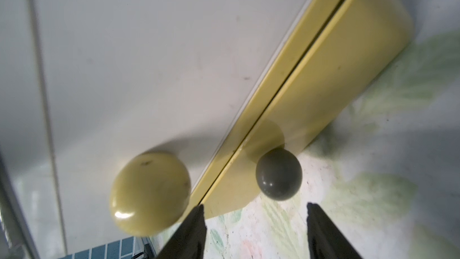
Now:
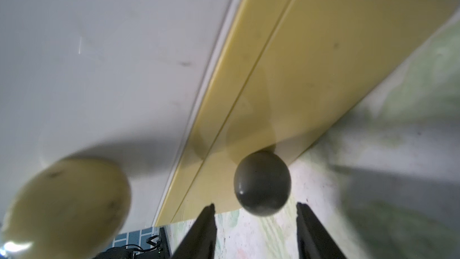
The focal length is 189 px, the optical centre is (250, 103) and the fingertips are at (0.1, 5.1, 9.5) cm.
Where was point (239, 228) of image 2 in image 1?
[243, 221]
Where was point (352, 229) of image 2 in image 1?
[345, 197]
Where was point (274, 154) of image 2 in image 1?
[285, 150]
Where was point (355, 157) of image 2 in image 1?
[344, 142]
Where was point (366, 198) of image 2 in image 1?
[354, 171]
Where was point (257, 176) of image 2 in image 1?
[277, 168]
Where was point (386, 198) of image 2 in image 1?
[369, 168]
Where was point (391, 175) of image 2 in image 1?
[371, 152]
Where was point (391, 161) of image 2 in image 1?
[371, 142]
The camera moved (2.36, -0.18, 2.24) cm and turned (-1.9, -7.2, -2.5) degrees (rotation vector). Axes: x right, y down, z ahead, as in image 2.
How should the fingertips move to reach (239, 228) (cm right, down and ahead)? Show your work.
Match in image 1: (243, 221)
Lens distortion: small
Without the rotation = (243, 221) rotated by (1.9, 7.2, 2.5) degrees = (262, 213)
Disparity in x = 262 - 239 = 23 px
Pixels from centre = 262 - 250 = 12 px
Depth = (focal length * move right - pixels from centre * move ahead) / disparity = (189 * 2.36 - 12 * 2.24) / 23 = (446.04 - 26.88) / 23 = 419.16 / 23 = 18.2 cm
Right of the camera ~ -1.0 cm
Down from the camera ~ 11.2 cm
From the fingertips = (right, down, depth) - fingertips = (-1.0, 11.2, 18.2) - (0.1, 5.1, 9.5) = (-1.1, 6.1, 8.7) cm
If I closed now, would that point be between the fingertips? no
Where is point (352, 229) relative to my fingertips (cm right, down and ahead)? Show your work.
Match in image 1: (345, 197)
Lens distortion: small
Without the rotation = (345, 197) rotated by (1.9, 7.2, 2.5) degrees = (370, 201)
Disparity in y = 201 - 229 = -28 px
Pixels from centre = 201 - 103 = 98 px
Depth = (focal length * move down - pixels from centre * move ahead) / disparity = (189 * (-0.18) - 98 * 2.24) / (-28) = (-34.02 - 219.52) / (-28) = -253.54 / (-28) = 9.1 cm
Right of the camera ~ 4.9 cm
Down from the camera ~ 5.6 cm
From the fingertips = (right, down, depth) - fingertips = (4.9, 5.6, 9.1) - (0.1, 5.1, 9.5) = (4.8, 0.5, -0.4) cm
If I closed now, would that point be between the fingertips? maybe
